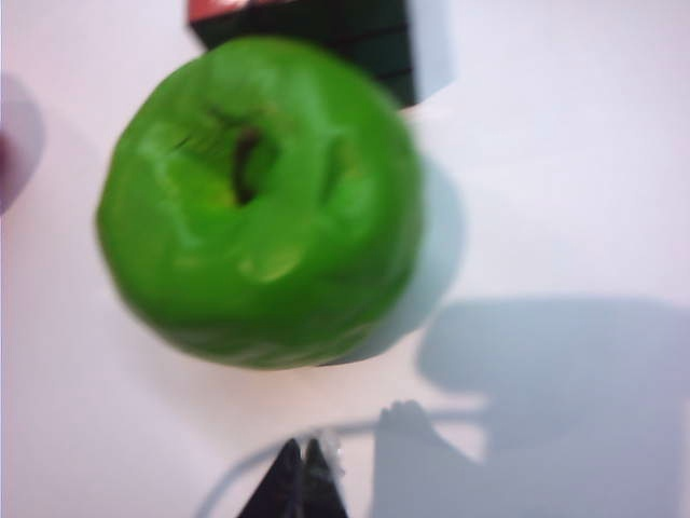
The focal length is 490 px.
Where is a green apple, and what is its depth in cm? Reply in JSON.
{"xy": [260, 199], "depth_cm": 9.9}
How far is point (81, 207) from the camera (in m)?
0.191
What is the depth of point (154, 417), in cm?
16.5
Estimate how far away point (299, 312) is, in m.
0.099
